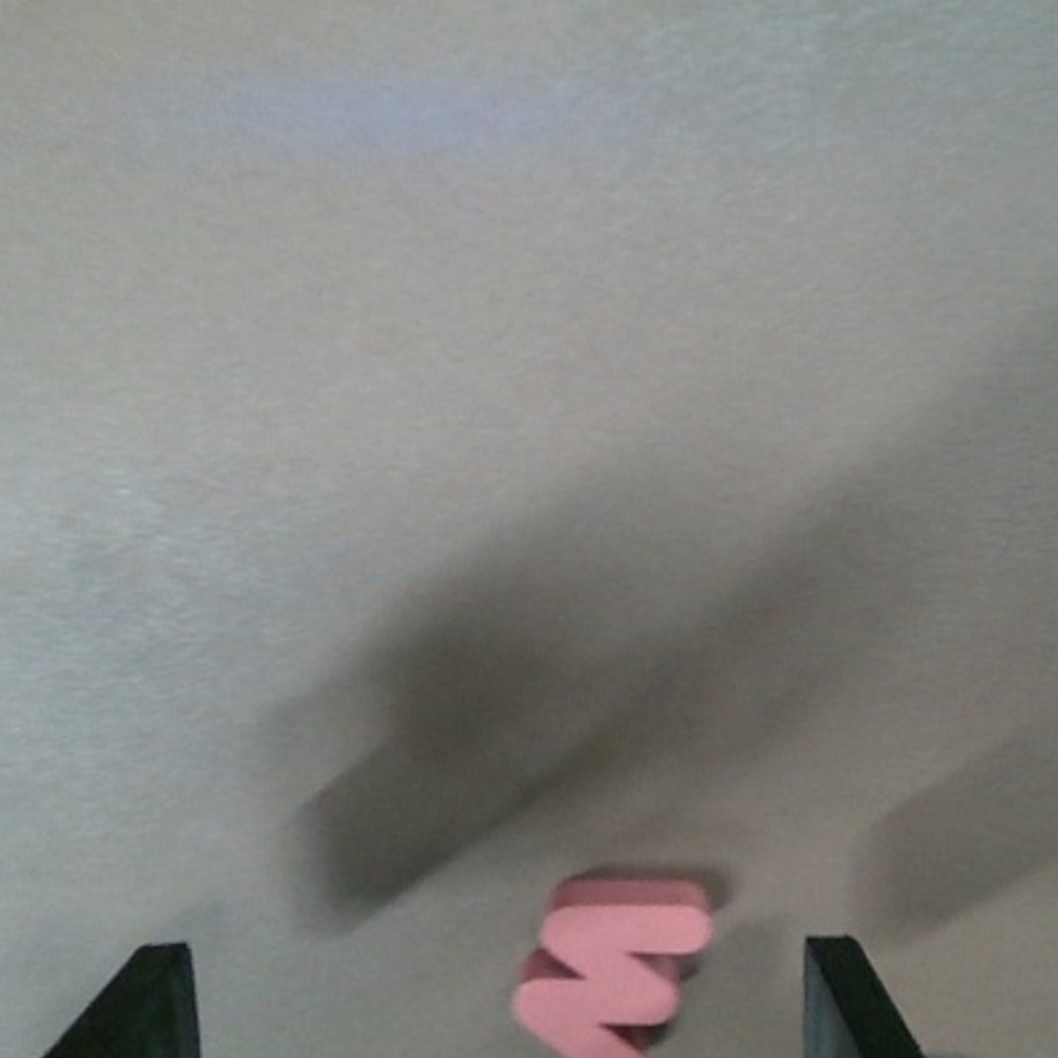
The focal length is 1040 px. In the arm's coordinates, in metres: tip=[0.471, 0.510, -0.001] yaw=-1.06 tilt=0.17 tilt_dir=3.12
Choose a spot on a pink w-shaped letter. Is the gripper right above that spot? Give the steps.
Pink w-shaped letter: at (598, 987)
Going straight down, the gripper lands at: (507, 936)
Error right in the picture ≈ 0.015 m
Error up in the picture ≈ -0.002 m
Picture right, in the arm's axes = (cos(yaw), sin(yaw)) = (cos(-1.06), sin(-1.06)) = (0.489, -0.872)
Picture up, in the arm's axes = (-sin(yaw), cos(yaw)) = (0.872, 0.489)
Move = error right × picture right + error up × picture up = 0.015 × (0.489, -0.872) + (-0.002) × (0.872, 0.489) = (0.006, -0.014) m
Target = tip + move = (0.471, 0.510) + (0.006, -0.014) = (0.477, 0.496) m
Length of the move = √(0.006² + (-0.014)²) = 0.015 m
Lined up (within 0.02 m)? 0.015 < 0.02, so yes
